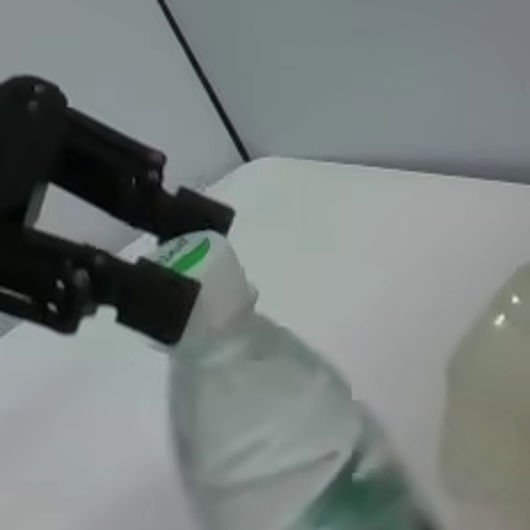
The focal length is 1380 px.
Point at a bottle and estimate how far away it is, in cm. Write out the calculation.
Location: (316, 526)
Edges: (190, 500), (361, 408)
Size in the image = sqrt((361 - 190)**2 + (500 - 408)**2) = 194 px
Physical size ~ 5.4 cm
Distance = focal length * physical size / size in the image = 1380 * 5.4 / 194 = 38.4 cm
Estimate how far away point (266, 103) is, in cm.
94.1
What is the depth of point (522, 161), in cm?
74.0
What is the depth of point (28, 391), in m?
0.82
